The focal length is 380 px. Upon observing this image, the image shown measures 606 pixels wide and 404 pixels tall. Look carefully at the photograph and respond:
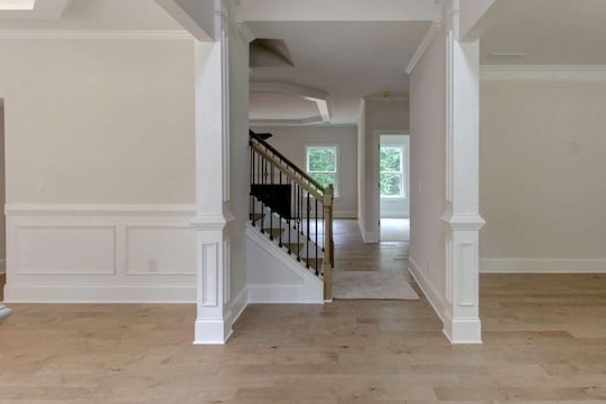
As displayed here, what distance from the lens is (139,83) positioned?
381 centimetres

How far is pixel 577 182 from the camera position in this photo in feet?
16.0

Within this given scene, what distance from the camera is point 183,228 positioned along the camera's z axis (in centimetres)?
389

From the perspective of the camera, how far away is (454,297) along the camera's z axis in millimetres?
2909

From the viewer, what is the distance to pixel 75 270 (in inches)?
154

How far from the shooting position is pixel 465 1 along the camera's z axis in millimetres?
2702

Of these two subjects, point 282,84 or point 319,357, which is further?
point 282,84

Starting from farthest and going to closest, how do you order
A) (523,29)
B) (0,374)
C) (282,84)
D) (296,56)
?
(282,84) > (296,56) > (523,29) > (0,374)

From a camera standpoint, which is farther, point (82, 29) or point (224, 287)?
point (82, 29)

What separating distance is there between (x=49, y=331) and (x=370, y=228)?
531 cm

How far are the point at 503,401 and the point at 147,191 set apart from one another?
3423 millimetres

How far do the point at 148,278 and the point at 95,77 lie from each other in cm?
207

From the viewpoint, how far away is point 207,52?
2.88 metres

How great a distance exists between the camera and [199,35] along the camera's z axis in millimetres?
2736

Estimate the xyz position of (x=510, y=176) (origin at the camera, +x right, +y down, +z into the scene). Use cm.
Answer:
(269, -34, 492)

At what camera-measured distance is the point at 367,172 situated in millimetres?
7245

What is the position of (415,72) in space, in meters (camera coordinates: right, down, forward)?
(1.31, -1.52, 4.44)

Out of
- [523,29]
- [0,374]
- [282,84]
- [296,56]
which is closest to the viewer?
[0,374]

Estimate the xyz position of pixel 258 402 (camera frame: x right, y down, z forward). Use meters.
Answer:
(-0.25, 1.10, 2.13)

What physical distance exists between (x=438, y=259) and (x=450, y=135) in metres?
1.20

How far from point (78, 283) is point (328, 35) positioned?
3.49 m

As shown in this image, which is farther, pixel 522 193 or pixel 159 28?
pixel 522 193

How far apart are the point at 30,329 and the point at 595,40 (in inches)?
234
